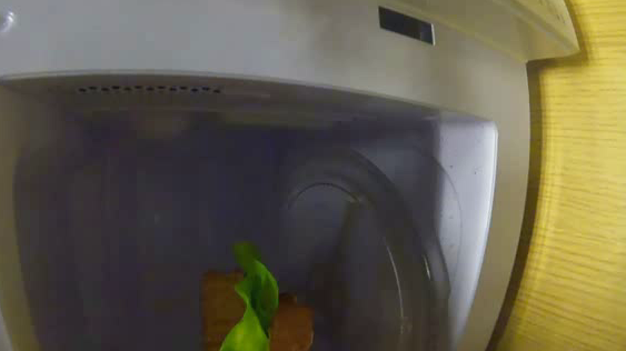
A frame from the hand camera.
By what amount is the spot at pixel (539, 336) deeper than the spot at pixel (358, 90)?
Options: 2.2 cm | 4.4 cm

4.4 cm

What's the distance to the spot at pixel (395, 314) from the camera position?
Options: 18.8 cm | 12.5 cm

18.8 cm

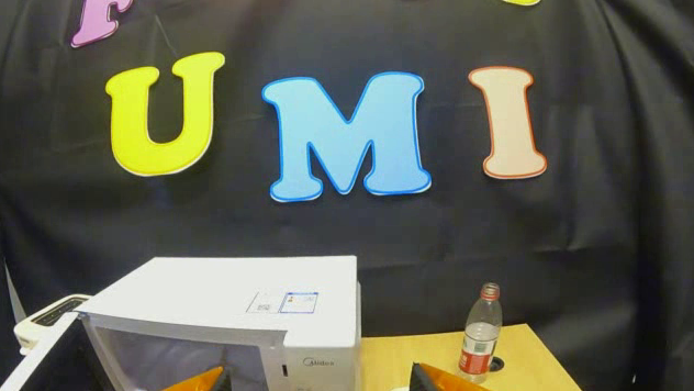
By what amount is the spot at pixel (144, 286) deeper than the white microwave at (259, 338)?
Options: 11.0 cm | 3.9 cm | 6.6 cm

11.0 cm

What's the distance to the spot at pixel (421, 280) from the camera position?
Options: 106.9 cm | 75.7 cm | 151.0 cm

75.7 cm

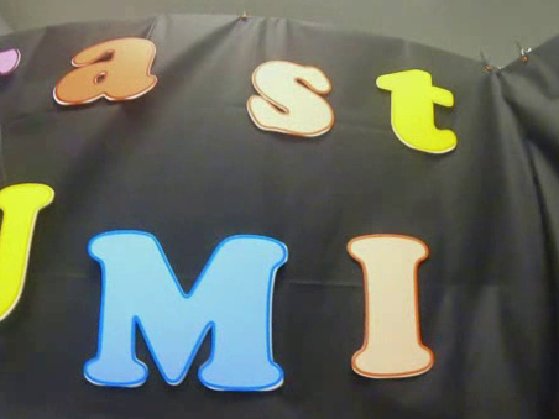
By what amount is the spot at pixel (83, 105) deeper than the spot at pixel (36, 244)?
Options: 20.2 cm | 10.3 cm | 39.5 cm

10.3 cm

What's the distance to the spot at pixel (260, 51) from the camera position?
Options: 84.4 cm | 182.9 cm

84.4 cm

